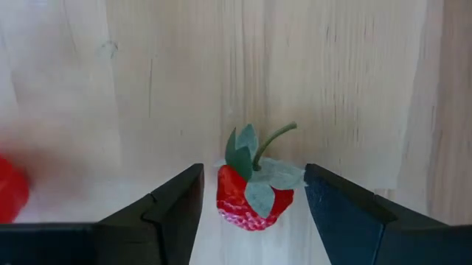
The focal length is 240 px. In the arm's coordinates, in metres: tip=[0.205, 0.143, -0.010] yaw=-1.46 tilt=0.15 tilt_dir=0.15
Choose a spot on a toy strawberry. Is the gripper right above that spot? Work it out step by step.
Toy strawberry: pixel (256, 185)
Spot straight below the gripper: (259, 176)
Gap right in the picture ≈ -0.003 m
Gap up in the picture ≈ 0.001 m
Picture right, in the arm's axes = (cos(yaw), sin(yaw)) = (cos(-1.46), sin(-1.46)) = (0.111, -0.994)
Picture up, in the arm's axes = (-sin(yaw), cos(yaw)) = (0.994, 0.111)
Move = gap right * picture right + gap up * picture up = -0.003 * (0.111, -0.994) + 0.001 * (0.994, 0.111) = (0.001, 0.003) m
Goal = tip + move = (0.205, 0.143) + (0.001, 0.003) = (0.206, 0.146) m
Length of the move = sqrt(0.001^2 + 0.003^2) = 0.003 m
Lined up (within 0.02 m)? 0.003 < 0.02, so yes
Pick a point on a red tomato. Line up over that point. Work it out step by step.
Red tomato: pixel (13, 183)
Spot straight below the gripper: (259, 176)
Gap right in the picture ≈ -0.110 m
Gap up in the picture ≈ -0.002 m
Picture right, in the arm's axes = (cos(yaw), sin(yaw)) = (cos(-1.46), sin(-1.46)) = (0.111, -0.994)
Picture up, in the arm's axes = (-sin(yaw), cos(yaw)) = (0.994, 0.111)
Move = gap right * picture right + gap up * picture up = -0.110 * (0.111, -0.994) + (-0.002) * (0.994, 0.111) = (-0.014, 0.109) m
Goal = tip + move = (0.205, 0.143) + (-0.014, 0.109) = (0.191, 0.252) m
Length of the move = sqrt((-0.014)^2 + 0.109^2) = 0.110 m
Lined up before moving (within 0.02 m)? 0.110 >= 0.02, so no
